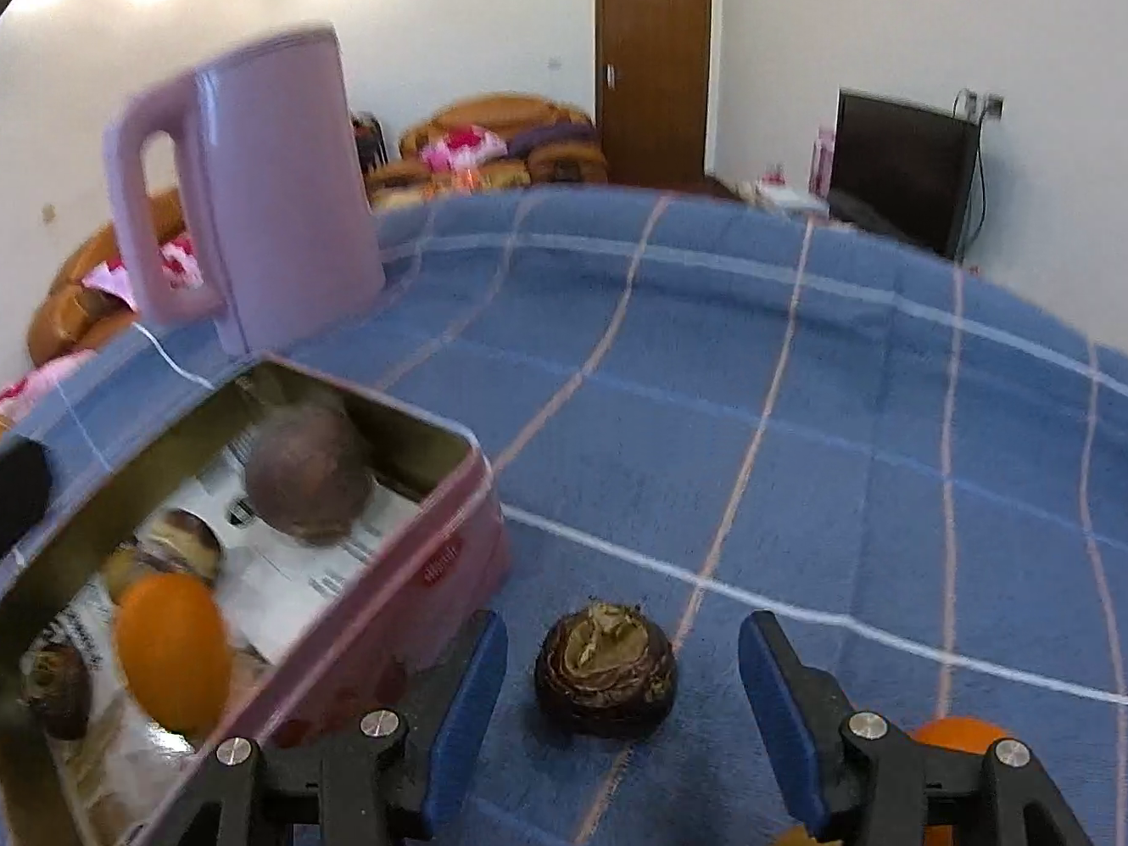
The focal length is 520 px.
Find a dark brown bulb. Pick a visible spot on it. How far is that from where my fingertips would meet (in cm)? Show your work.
Where the fingertips would meet: pixel (622, 629), depth ~ 12.9 cm
Dark brown bulb: pixel (607, 675), depth ~ 12.2 cm
Ahead = object depth - fingertip depth = 12.2 - 12.9 = -0.7 cm
Right of the fingertips ~ -0.4 cm
Down from the fingertips ~ 1.0 cm
Total distance = sqrt(ahead**2 + right**2 + down**2) = sqrt((-0.7)**2 + (-0.4)**2 + 1.0**2) = 1.3 cm
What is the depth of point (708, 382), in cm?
24.2
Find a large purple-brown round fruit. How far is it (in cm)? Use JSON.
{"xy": [309, 476], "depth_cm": 15.1}
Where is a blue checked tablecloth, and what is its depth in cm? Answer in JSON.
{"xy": [868, 429], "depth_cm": 21.8}
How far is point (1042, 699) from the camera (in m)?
0.123
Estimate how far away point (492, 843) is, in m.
0.106
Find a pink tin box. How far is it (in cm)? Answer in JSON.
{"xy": [410, 591], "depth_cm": 12.3}
